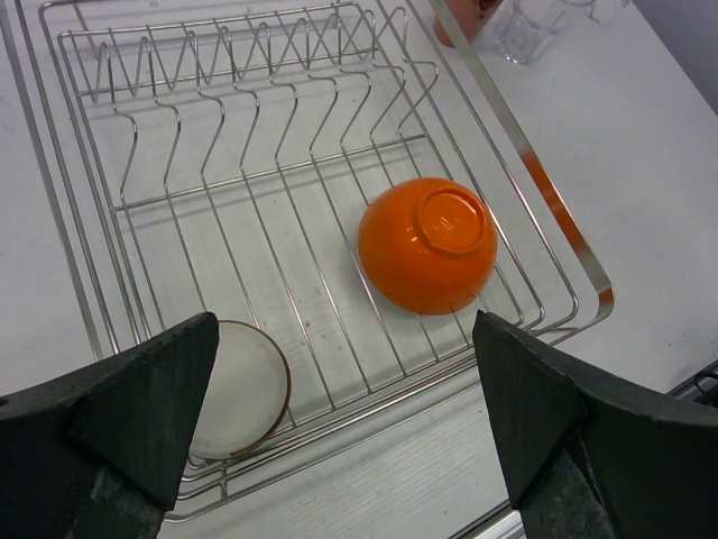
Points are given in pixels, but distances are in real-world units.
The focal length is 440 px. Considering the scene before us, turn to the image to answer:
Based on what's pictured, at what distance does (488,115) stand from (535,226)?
0.139 metres

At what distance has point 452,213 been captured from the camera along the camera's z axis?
32.3 centimetres

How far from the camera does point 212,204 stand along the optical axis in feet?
1.184

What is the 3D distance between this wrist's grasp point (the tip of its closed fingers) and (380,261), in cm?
18.5

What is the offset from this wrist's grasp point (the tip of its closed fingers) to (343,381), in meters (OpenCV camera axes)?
(-0.009, 0.060, 0.193)

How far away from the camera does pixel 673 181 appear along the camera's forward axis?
511mm

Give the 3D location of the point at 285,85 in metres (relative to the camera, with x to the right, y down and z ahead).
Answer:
(-0.078, -0.180, 0.419)

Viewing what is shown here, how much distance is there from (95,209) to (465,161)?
0.334m

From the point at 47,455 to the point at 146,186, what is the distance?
1.080 ft

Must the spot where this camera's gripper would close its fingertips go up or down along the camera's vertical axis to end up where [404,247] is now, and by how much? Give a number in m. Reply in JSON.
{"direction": "up", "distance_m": 0.043}

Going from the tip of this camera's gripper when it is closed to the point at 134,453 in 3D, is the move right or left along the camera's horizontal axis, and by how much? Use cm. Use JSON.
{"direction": "left", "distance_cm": 4.3}

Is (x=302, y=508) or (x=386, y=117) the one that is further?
(x=386, y=117)

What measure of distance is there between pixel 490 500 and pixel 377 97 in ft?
1.255

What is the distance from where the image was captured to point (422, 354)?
0.364 metres

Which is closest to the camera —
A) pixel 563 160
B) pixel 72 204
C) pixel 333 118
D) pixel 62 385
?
pixel 62 385

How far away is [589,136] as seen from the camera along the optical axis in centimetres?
50.2

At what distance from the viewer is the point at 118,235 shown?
13.23 inches

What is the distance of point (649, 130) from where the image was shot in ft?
1.742

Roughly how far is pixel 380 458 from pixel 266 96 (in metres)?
0.337

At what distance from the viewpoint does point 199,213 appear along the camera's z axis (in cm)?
35.9

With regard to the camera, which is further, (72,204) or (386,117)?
(386,117)

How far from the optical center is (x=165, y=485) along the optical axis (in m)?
0.112

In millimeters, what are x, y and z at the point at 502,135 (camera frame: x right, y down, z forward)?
(146, -148, 469)

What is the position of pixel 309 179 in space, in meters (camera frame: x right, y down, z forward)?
(-0.051, -0.084, 0.394)

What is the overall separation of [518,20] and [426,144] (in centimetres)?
24.0

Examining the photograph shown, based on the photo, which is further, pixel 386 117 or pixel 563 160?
pixel 563 160

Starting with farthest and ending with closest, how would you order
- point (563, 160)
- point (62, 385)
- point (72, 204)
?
point (563, 160) → point (72, 204) → point (62, 385)
